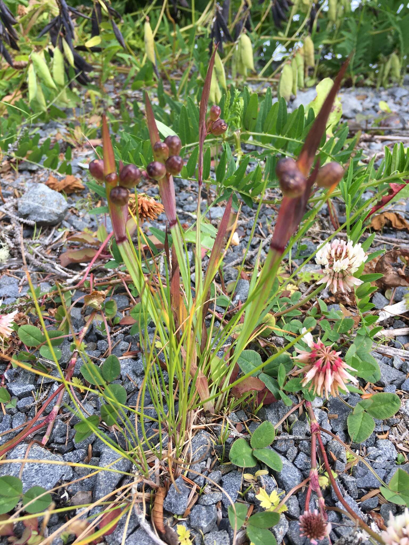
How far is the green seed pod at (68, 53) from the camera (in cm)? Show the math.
Endpoints: (62, 37), (73, 66)
Physical span ≈ 2.3 cm
Apparent span = sqrt((73 - 62)^2 + (66 - 37)^2) = 31 px
Focal length ≈ 440 px
Depth = focal length * physical span / apparent span = 440 * 2.3 / 31 = 32.6 cm
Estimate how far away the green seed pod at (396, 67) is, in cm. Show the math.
Endpoints: (395, 53), (396, 81)
Physical span ≈ 2.8 cm
Apparent span = sqrt((396 - 395)^2 + (81 - 53)^2) = 28 px
Depth = focal length * physical span / apparent span = 440 * 2.8 / 28 = 44.0 cm
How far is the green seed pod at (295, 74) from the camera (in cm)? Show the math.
Endpoints: (294, 57), (295, 96)
Physical span ≈ 3.0 cm
Apparent span = sqrt((295 - 294)^2 + (96 - 57)^2) = 39 px
Depth = focal length * physical span / apparent span = 440 * 3.0 / 39 = 33.8 cm
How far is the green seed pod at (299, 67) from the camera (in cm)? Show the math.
Endpoints: (298, 51), (302, 88)
Physical span ≈ 3.0 cm
Apparent span = sqrt((302 - 298)^2 + (88 - 51)^2) = 37 px
Depth = focal length * physical span / apparent span = 440 * 3.0 / 37 = 35.7 cm
